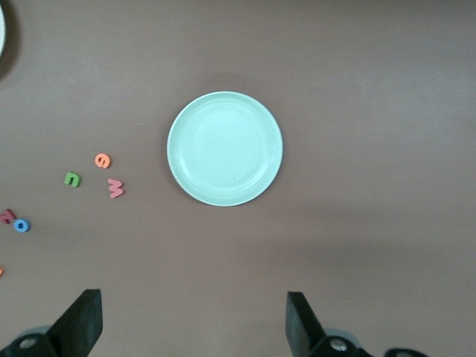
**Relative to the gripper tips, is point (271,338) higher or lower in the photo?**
lower

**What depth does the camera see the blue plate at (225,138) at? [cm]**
~56cm

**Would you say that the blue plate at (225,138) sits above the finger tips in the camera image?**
yes

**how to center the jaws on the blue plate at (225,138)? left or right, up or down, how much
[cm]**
right 3cm, up 9cm

